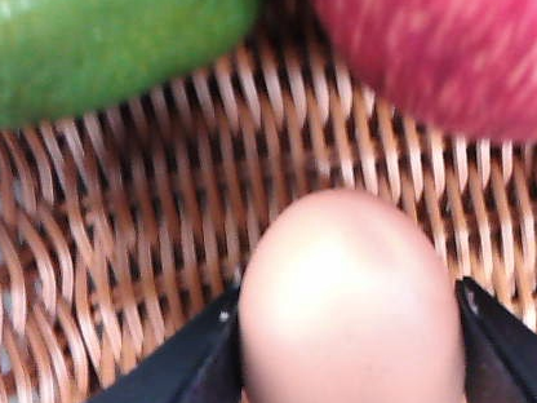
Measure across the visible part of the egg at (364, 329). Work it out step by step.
Physical size ~ 4.0 cm
Edge pixels: (240, 329), (460, 329)
Size in the image = 460 - 240 = 220 px
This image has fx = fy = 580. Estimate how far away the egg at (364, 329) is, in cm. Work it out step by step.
Distance = focal length * physical size / size in the image = 580 * 4.0 / 220 = 10.5 cm
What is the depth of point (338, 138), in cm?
13.6
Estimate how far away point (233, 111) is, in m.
0.136
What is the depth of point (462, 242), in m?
0.138
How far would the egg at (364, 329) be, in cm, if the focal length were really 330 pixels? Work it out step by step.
Distance = focal length * physical size / size in the image = 330 * 4.0 / 220 = 6.0 cm
